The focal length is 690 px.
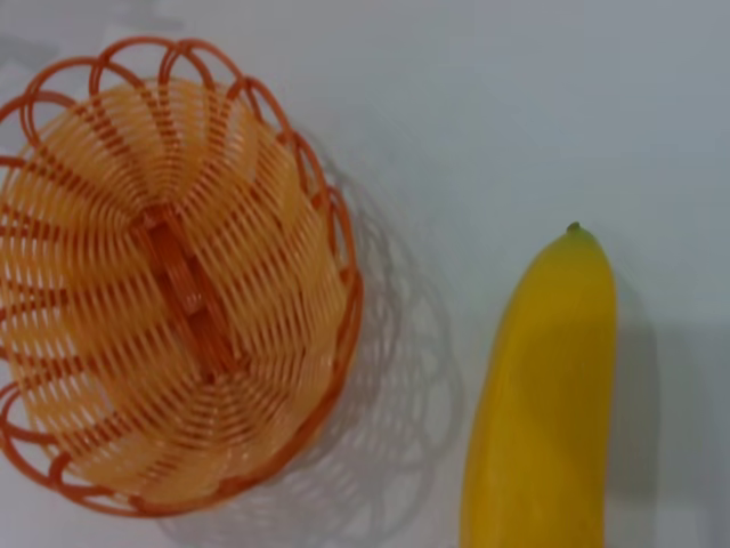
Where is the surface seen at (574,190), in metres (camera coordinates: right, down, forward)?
(0.075, -0.032, 0.256)

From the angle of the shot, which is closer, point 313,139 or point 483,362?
point 483,362

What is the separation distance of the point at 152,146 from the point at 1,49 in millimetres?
130

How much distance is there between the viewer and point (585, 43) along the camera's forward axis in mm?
287

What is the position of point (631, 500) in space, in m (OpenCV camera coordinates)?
(0.076, 0.066, 0.205)

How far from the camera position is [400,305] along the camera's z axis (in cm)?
24.7

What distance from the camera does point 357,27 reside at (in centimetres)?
31.3

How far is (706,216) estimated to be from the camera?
24.3 cm

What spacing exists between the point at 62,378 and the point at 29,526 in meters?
0.052

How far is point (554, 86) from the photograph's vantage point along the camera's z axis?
27.9cm

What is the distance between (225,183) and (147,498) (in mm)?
126

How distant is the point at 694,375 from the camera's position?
21.9 cm

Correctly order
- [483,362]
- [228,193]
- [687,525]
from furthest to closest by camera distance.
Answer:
[228,193] > [483,362] > [687,525]

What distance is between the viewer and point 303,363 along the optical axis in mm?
225

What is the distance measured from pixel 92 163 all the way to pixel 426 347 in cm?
15.4

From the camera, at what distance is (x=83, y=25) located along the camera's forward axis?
344 millimetres

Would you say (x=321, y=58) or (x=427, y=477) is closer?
(x=427, y=477)

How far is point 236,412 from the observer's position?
0.228 metres

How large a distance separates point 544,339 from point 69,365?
6.17 inches

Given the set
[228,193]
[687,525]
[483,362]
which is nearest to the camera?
[687,525]

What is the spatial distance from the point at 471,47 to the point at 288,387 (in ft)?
0.548

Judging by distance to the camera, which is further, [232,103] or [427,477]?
[232,103]

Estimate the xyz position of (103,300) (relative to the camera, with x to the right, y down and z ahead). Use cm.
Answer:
(-9.9, 0.9, 25.6)
